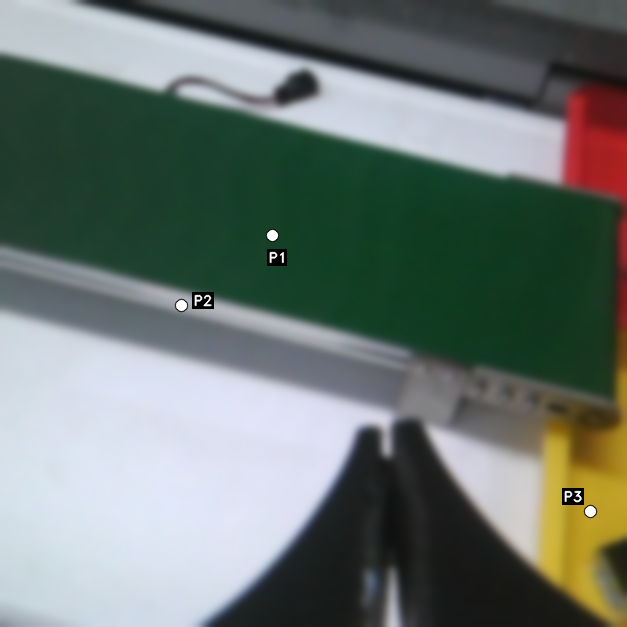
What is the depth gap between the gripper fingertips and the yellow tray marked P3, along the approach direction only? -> 20 centimeters
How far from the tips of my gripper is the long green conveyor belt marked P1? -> 28 centimeters
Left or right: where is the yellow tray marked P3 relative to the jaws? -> right
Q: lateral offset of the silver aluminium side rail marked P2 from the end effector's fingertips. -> 11 centimeters left
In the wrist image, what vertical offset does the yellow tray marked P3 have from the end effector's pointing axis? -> 17 centimeters down
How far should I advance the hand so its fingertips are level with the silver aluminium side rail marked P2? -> 24 centimeters
